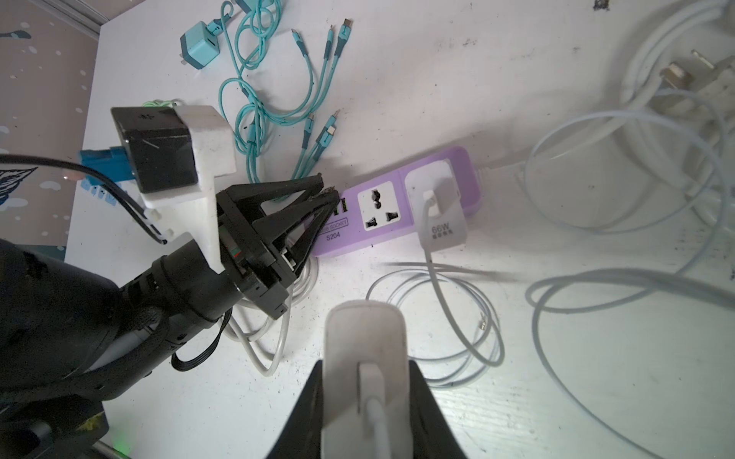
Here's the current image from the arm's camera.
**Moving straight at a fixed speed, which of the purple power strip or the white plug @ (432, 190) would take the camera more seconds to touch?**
The purple power strip

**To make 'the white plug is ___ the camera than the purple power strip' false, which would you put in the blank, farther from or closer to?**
Farther from

